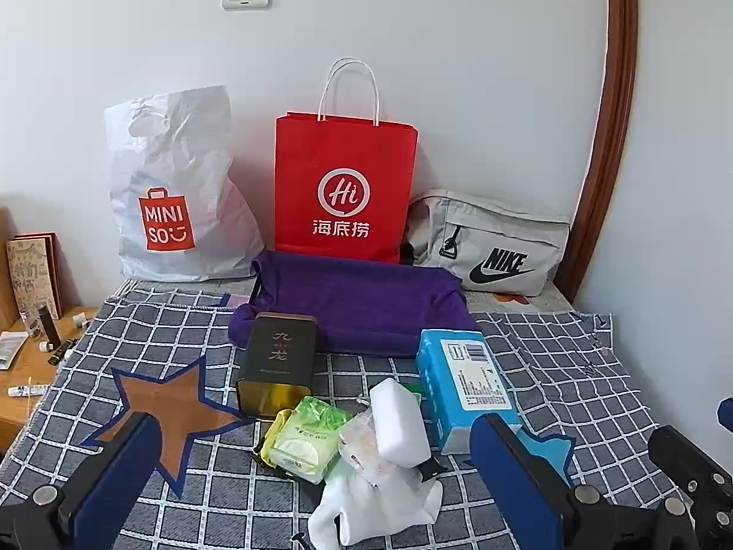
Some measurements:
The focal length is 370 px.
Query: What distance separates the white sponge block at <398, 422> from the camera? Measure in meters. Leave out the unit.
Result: 0.327
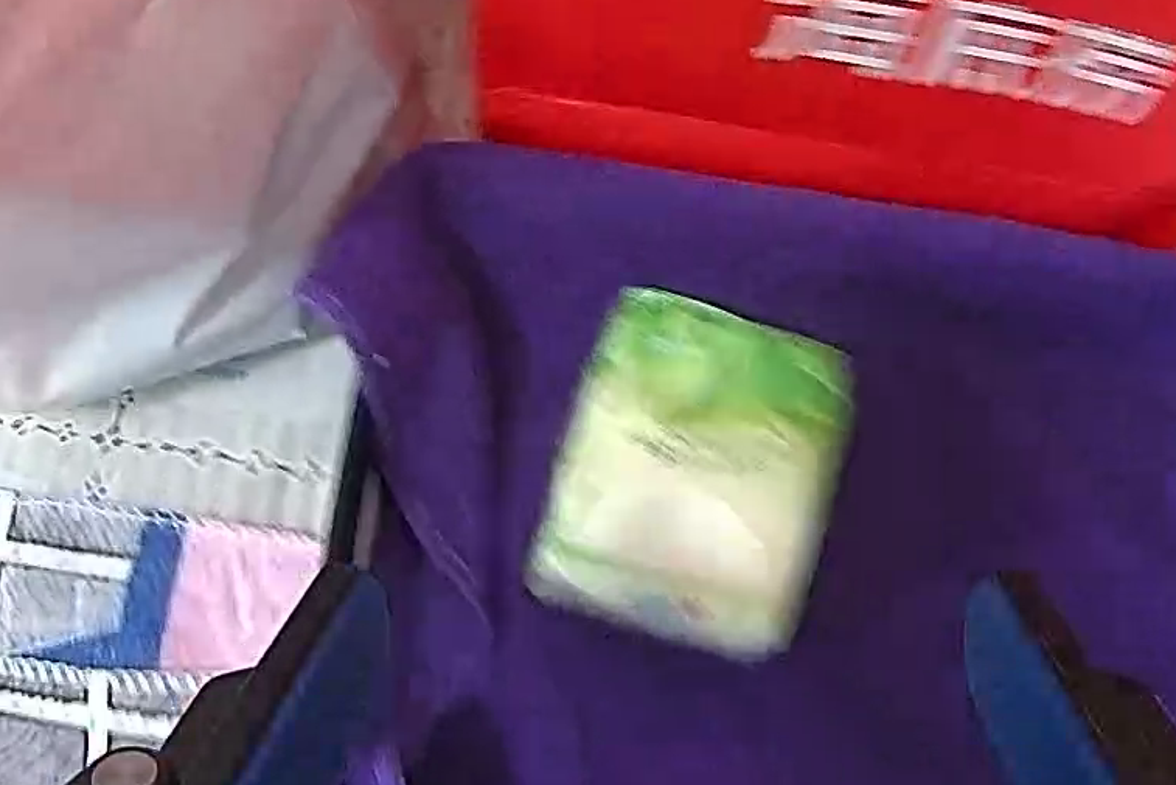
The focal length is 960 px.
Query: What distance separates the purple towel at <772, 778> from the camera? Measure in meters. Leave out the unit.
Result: 0.197
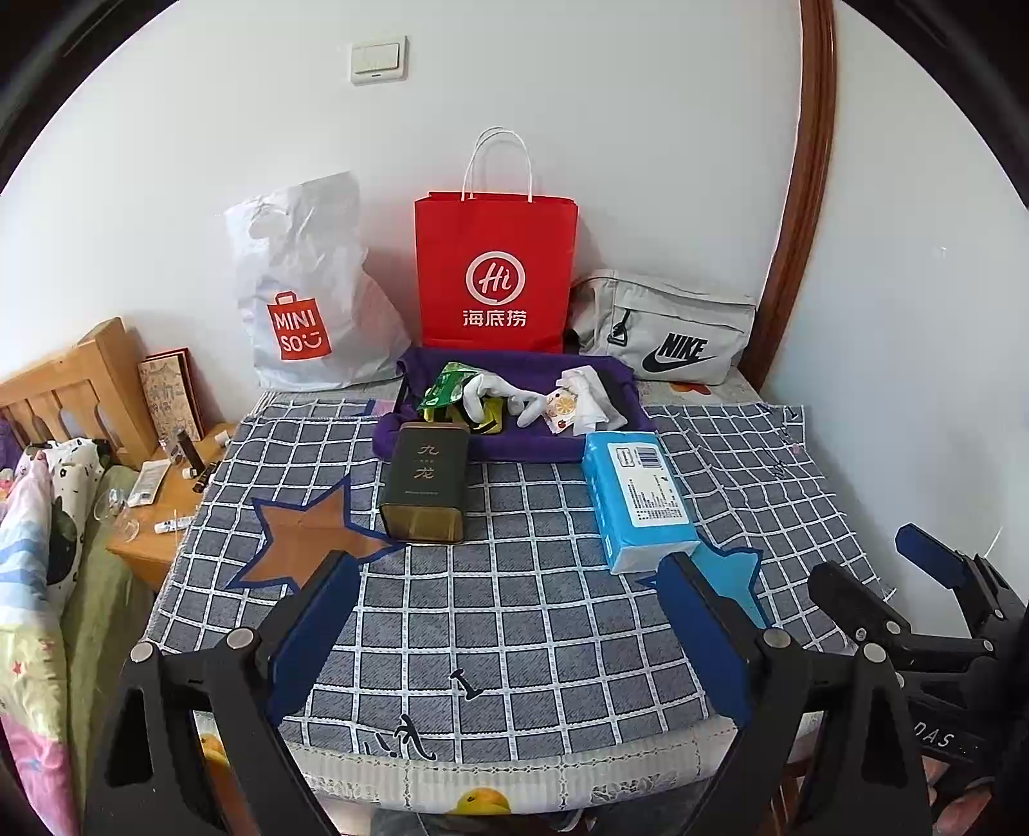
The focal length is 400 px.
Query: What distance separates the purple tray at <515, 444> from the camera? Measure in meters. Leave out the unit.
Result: 0.468
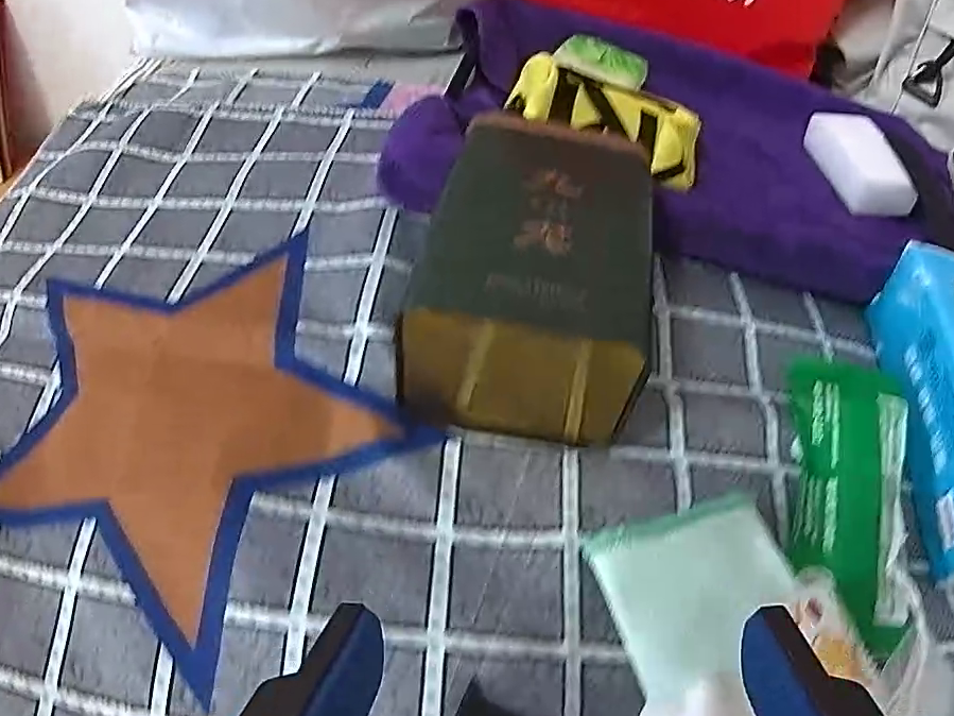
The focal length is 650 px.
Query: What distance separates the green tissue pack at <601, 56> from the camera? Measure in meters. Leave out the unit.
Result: 0.365
